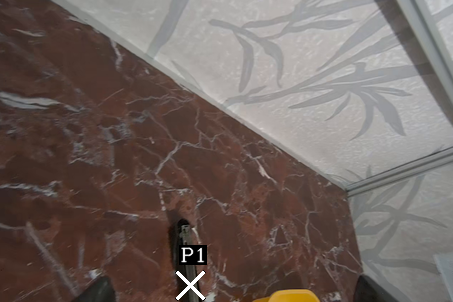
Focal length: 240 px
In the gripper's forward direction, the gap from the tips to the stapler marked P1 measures 6.5 in.
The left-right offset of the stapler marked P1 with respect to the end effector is 2.3 in to the left.
